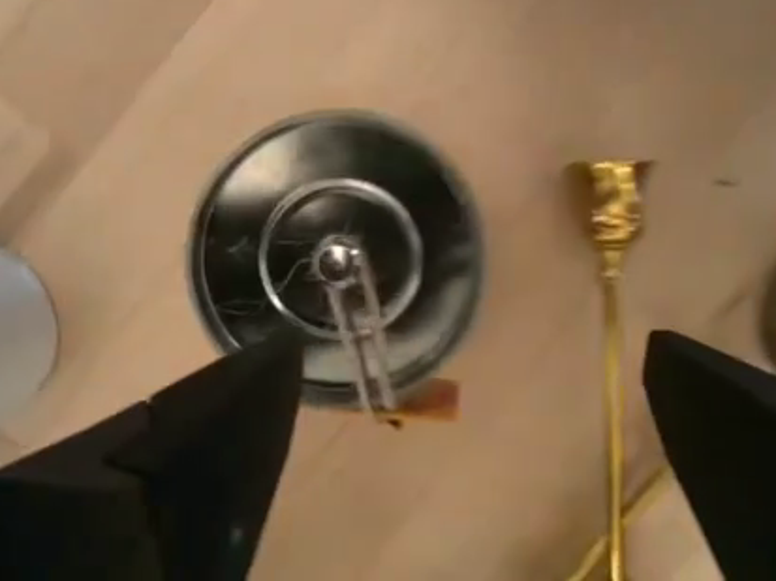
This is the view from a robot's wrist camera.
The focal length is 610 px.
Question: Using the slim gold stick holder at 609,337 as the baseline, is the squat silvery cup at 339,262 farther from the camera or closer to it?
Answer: Closer

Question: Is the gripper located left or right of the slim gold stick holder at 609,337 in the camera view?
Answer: Left

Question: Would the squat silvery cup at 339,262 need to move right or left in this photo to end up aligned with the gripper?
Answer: Right

